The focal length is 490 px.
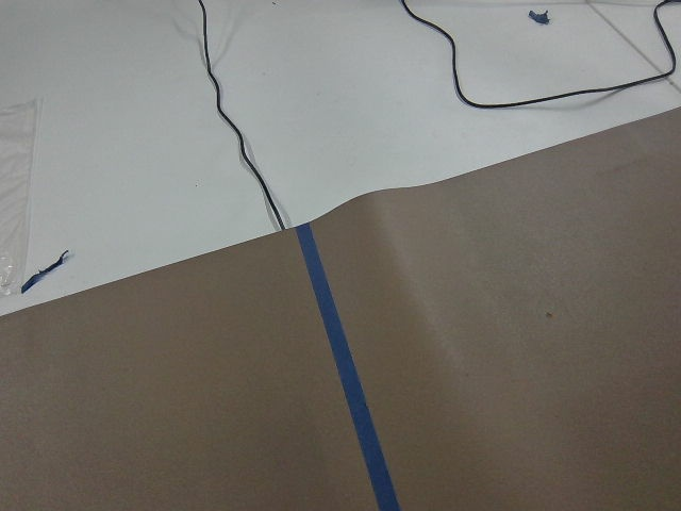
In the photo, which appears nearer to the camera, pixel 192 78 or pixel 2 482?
pixel 2 482

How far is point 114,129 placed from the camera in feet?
1.915

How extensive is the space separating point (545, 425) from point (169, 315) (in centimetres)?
23.1

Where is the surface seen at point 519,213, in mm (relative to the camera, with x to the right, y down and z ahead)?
(118, -30, 327)

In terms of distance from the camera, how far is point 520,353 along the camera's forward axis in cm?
27.8

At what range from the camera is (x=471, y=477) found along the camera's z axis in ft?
0.814

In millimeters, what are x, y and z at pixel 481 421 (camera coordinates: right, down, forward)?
(74, 86, 261)

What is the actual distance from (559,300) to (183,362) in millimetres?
228

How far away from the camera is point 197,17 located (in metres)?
0.687

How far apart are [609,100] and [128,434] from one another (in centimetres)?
53.2

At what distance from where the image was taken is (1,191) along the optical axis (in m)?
0.552

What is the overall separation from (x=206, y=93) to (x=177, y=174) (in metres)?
0.128

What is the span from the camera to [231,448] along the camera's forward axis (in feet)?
0.890

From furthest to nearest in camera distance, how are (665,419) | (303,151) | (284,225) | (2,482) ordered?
1. (303,151)
2. (284,225)
3. (2,482)
4. (665,419)

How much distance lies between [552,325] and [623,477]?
83 mm

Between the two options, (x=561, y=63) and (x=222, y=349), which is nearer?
(x=222, y=349)

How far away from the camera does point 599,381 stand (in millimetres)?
265

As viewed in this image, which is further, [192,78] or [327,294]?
[192,78]

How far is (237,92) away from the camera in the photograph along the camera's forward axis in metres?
0.593

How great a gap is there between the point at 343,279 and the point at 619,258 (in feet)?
0.557

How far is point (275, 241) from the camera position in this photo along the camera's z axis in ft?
1.116

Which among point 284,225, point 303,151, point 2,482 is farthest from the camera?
point 303,151

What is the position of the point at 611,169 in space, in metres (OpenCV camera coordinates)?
(0.184, -0.060, 0.336)
